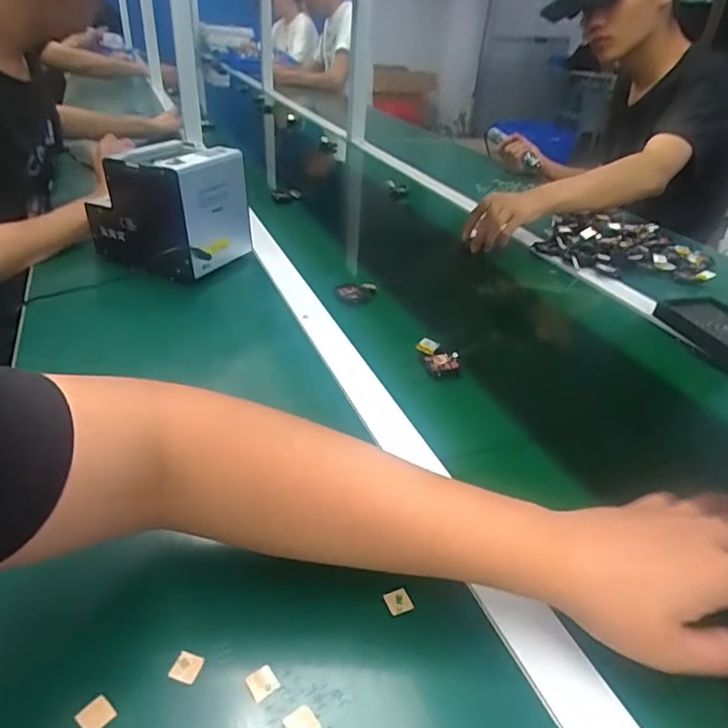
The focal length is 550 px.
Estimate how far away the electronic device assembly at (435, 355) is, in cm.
58.0
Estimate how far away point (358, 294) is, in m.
0.700
